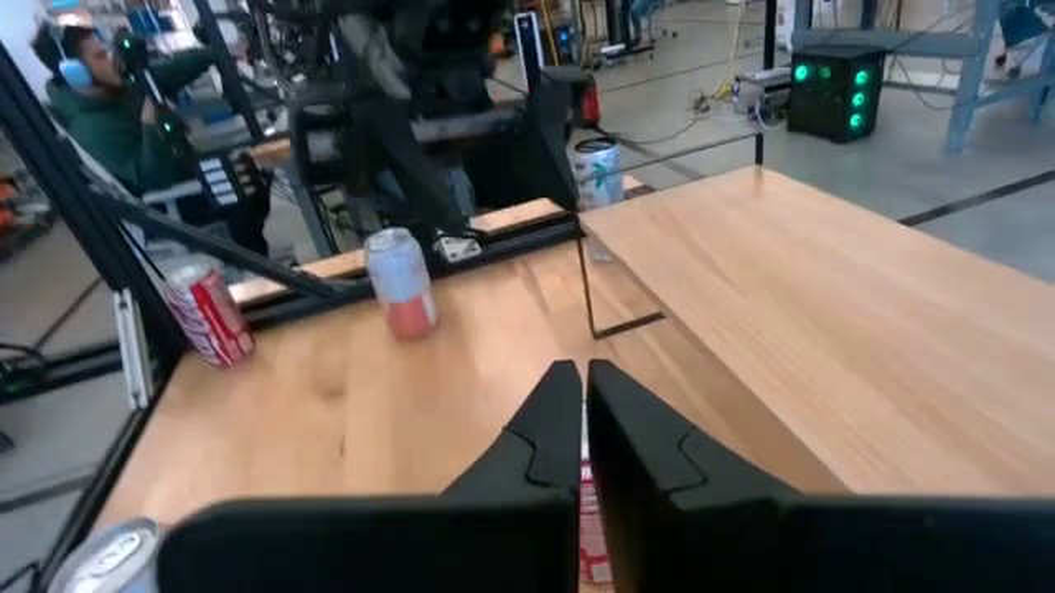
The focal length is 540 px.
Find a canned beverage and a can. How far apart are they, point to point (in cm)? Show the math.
Canned beverage: at (200, 298), depth: about 62.3 cm
Can: at (398, 270), depth: about 60.2 cm
Gap across the image: about 24.0 cm
Depth gap = 62.3 - 60.2 = 2.1 cm
Straight-line distance = sqrt(gap across the image^2 + depth gap^2) = sqrt(24.0^2 + 2.1^2) = 24.1 cm
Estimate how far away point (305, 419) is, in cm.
56.1
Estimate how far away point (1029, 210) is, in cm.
206.6
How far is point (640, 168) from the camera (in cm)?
321.4
